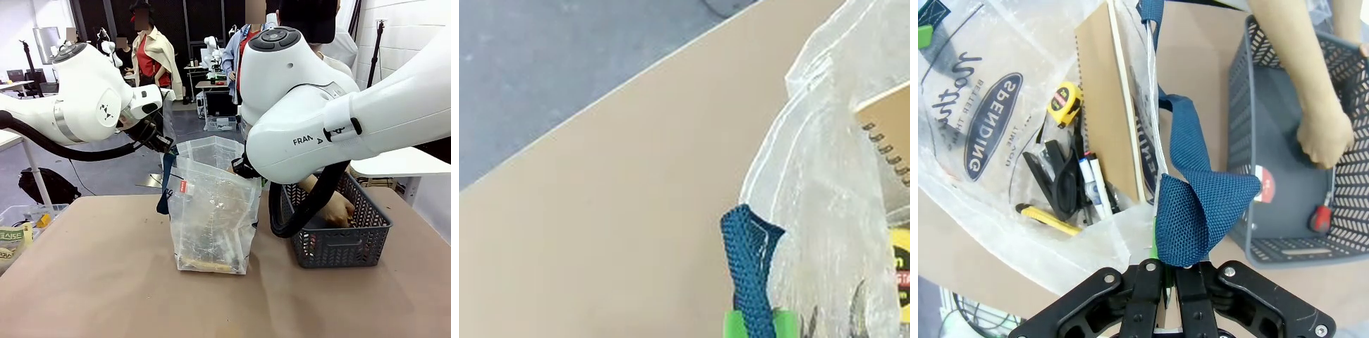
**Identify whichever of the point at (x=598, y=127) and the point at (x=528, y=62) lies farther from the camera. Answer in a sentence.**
From the camera's viewpoint, the farther of the point at (x=598, y=127) and the point at (x=528, y=62) is the point at (x=528, y=62).

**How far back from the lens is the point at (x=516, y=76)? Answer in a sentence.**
From the viewpoint of this photo, the point at (x=516, y=76) is 1552 millimeters away.

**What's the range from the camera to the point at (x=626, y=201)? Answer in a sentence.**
Looking through the camera, the point at (x=626, y=201) is about 423 millimeters away.

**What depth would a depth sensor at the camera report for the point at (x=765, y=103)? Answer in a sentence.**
Seen from the camera, the point at (x=765, y=103) lies at a depth of 421 millimeters.

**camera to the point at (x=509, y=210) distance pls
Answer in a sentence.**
From the look of it, the point at (x=509, y=210) is 437 millimeters from the camera.

